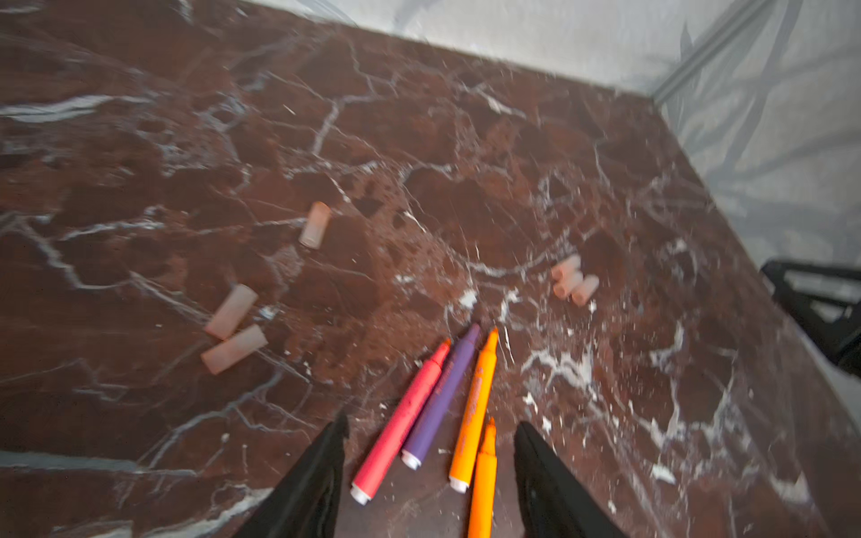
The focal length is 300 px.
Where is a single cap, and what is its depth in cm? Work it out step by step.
Pixel: (315, 224)
Edges: (307, 247), (324, 203)
Size in pixels = √((324 − 307)² + (247 − 203)²) = 47 px
Real size ≈ 3.9 cm
Depth = focal length × real size / size in pixels = 300 × 3.9 / 47 = 24.9 cm
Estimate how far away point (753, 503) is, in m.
0.312
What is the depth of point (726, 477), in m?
0.314
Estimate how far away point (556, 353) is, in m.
0.304
